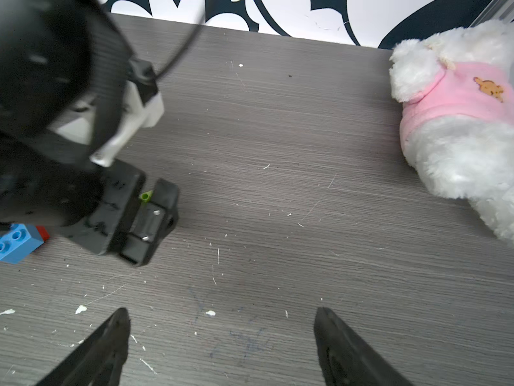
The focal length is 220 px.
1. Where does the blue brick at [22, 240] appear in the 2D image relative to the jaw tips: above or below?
Above.
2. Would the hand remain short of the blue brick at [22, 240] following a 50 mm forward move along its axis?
Yes.
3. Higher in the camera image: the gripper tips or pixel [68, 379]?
The gripper tips.
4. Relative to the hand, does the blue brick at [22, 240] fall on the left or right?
Left.
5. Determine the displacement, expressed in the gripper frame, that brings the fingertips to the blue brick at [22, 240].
215 mm left, 50 mm down, 114 mm forward.
